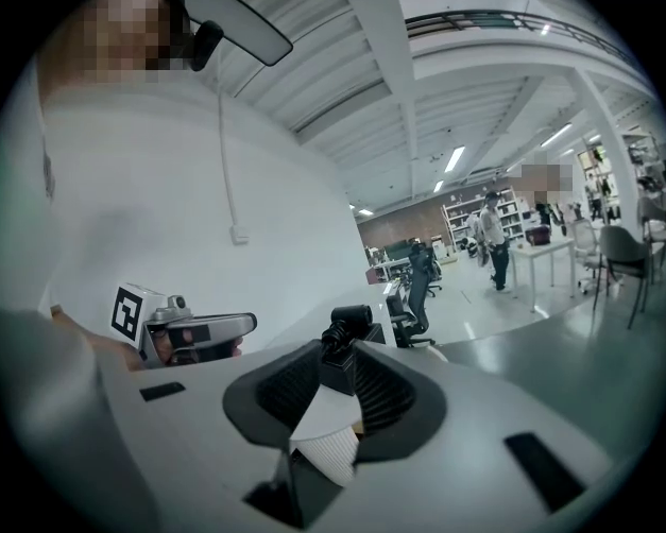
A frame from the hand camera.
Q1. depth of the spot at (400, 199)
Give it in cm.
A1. 471.6 centimetres

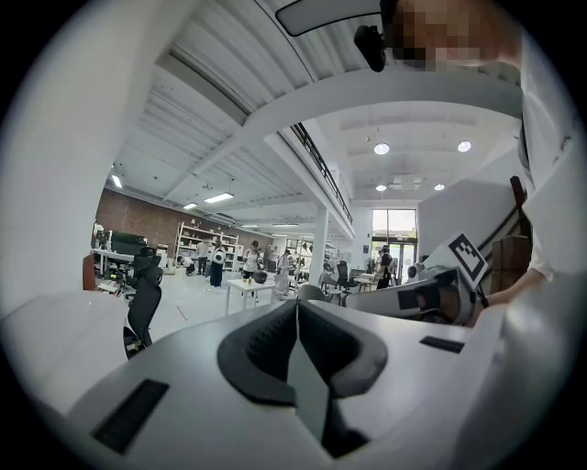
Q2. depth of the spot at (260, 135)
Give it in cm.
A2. 128.6 centimetres

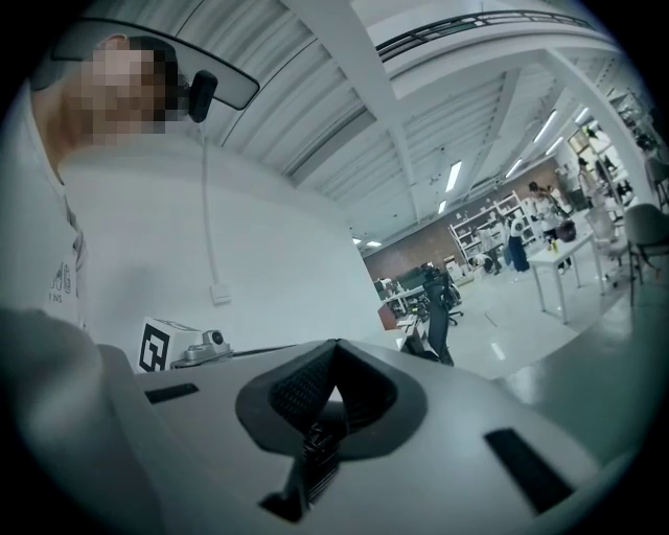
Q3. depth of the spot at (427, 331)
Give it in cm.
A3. 262.6 centimetres

